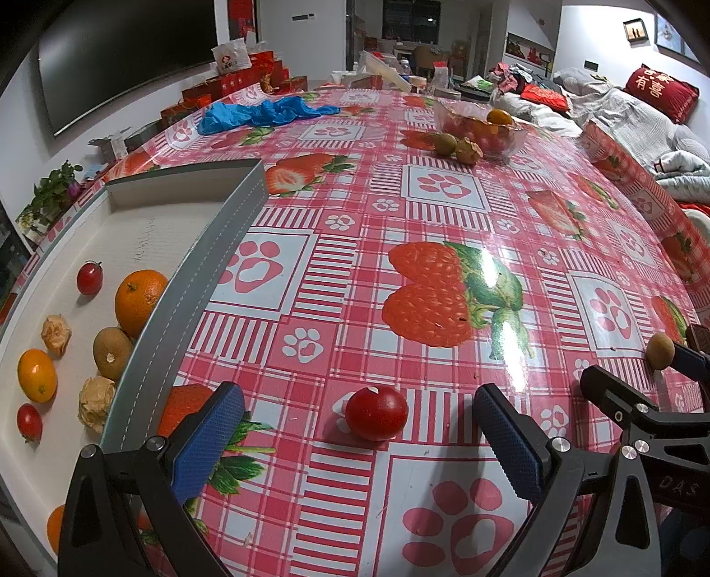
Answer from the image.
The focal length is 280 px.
pixel (365, 445) distance from viewpoint = 99 millimeters.
pixel (171, 256)/pixel (477, 197) closer to camera = Pixel (171, 256).
depth diff pixel (219, 187) - pixel (408, 267) = 41 millimeters.
camera range to pixel (363, 395) = 96 millimeters.
pixel (339, 352) distance to camera = 126 millimeters.
pixel (477, 197)–pixel (408, 267) distance = 117 millimeters.
